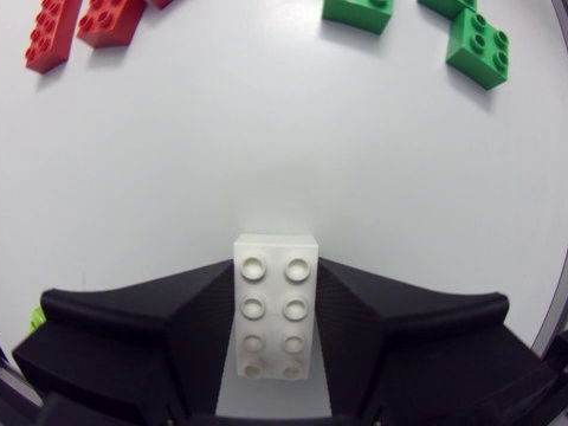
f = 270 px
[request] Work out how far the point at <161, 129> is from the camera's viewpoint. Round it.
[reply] Relative to the camera, the point at <161, 129> sits at a depth of 11 cm.
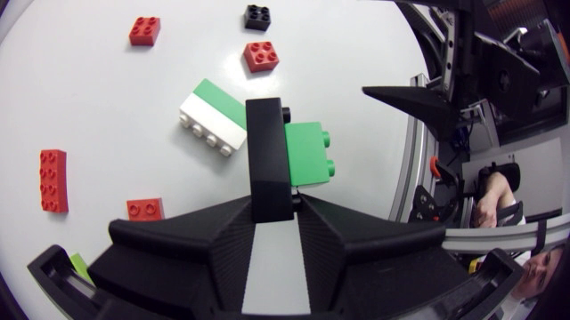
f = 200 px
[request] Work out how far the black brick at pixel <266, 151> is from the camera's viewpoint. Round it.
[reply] Relative to the camera, the black brick at pixel <266, 151> sits at a depth of 11 cm.
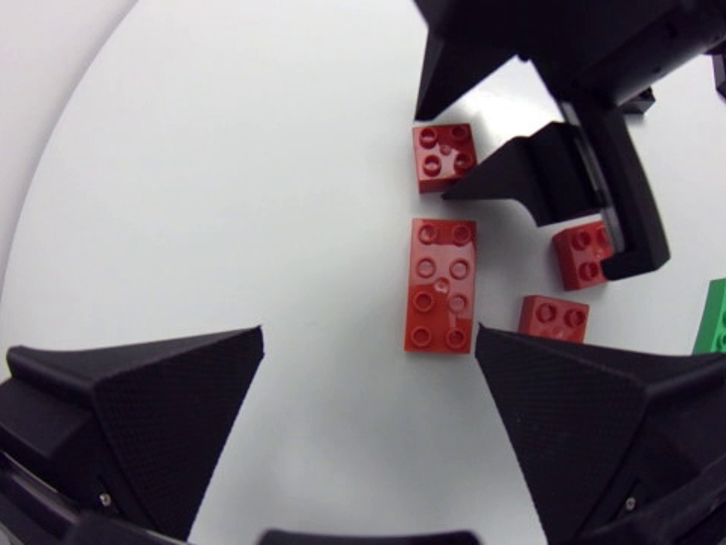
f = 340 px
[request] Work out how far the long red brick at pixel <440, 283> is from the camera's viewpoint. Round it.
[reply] Relative to the camera, the long red brick at pixel <440, 283> sits at a depth of 16 cm.
